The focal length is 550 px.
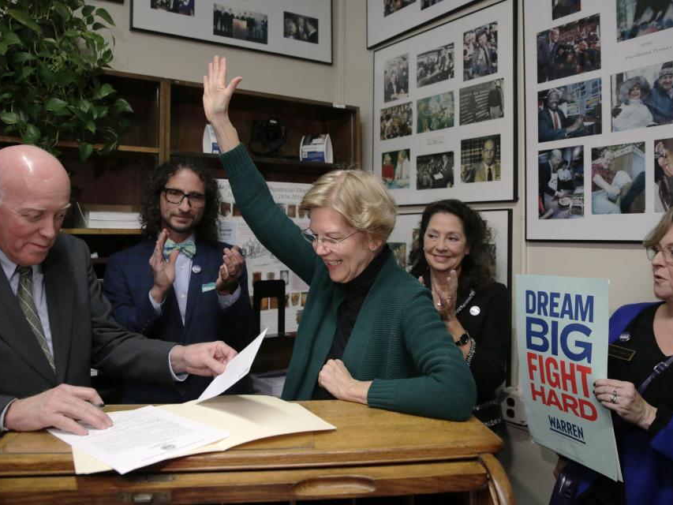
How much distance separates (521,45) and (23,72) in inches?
93.1

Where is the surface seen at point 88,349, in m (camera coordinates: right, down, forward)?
(-0.68, 0.26, 1.52)

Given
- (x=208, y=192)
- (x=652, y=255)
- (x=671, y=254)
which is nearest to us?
(x=671, y=254)

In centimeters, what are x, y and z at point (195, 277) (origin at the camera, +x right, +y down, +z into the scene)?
(-65, 11, 256)

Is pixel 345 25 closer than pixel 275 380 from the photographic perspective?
No

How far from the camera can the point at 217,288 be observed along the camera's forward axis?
99.0 inches

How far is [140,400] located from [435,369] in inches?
61.9

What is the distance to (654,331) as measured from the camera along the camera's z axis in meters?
1.85

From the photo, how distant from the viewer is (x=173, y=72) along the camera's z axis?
341cm

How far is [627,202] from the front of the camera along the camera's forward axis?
230 cm

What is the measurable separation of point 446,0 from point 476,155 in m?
0.95

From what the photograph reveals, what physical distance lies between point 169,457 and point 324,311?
79 centimetres

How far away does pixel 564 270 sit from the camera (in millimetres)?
2557

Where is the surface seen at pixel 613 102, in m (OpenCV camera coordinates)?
(1.19, -0.64, 2.35)

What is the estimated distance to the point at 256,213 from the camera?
1.76 metres

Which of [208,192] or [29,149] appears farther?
[208,192]

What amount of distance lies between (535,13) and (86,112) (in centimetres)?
221

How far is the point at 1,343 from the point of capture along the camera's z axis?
1332 millimetres

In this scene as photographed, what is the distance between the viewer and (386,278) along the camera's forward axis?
1.51 m

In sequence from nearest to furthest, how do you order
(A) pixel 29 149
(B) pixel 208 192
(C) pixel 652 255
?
(A) pixel 29 149, (C) pixel 652 255, (B) pixel 208 192

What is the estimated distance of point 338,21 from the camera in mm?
3941

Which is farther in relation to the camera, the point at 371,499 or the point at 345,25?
the point at 345,25

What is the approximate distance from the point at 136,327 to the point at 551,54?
2274 mm
